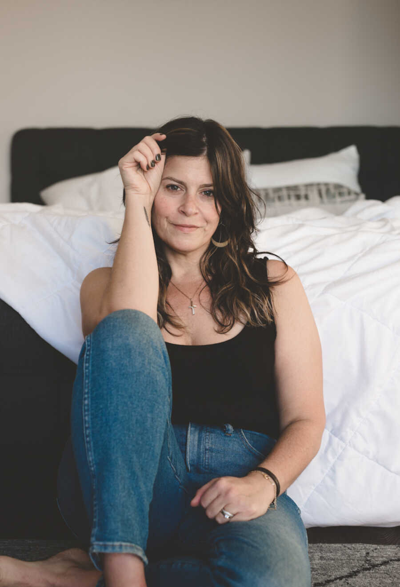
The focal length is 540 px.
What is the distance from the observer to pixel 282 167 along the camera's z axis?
2861mm

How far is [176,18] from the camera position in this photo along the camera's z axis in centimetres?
316

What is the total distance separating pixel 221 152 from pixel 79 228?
0.44m

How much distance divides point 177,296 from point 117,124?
7.28ft

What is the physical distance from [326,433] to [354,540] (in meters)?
0.28

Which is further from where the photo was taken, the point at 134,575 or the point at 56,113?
the point at 56,113

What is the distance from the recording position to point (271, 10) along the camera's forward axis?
10.4 ft

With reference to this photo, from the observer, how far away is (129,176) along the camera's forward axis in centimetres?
123

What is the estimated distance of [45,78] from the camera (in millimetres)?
3143

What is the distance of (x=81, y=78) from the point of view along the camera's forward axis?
315cm

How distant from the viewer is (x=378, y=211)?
1.99 m

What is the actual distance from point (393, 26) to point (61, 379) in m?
3.08

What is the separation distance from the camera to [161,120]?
3.23m

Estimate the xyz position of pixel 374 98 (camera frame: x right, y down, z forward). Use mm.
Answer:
(1089, -1213, 3348)

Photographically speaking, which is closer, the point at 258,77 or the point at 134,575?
the point at 134,575

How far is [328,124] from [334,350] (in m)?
2.45

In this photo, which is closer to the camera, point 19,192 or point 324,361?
point 324,361

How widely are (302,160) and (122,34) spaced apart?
4.23 feet

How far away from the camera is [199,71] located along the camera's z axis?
3221mm

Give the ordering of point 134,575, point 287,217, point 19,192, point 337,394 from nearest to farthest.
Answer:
1. point 134,575
2. point 337,394
3. point 287,217
4. point 19,192

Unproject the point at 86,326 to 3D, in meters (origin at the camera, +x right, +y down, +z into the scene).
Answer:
(-0.25, 0.07, 1.18)

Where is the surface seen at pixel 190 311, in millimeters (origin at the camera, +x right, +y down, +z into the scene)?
(-21, 41, 1251)

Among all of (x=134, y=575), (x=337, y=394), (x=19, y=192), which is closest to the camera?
(x=134, y=575)
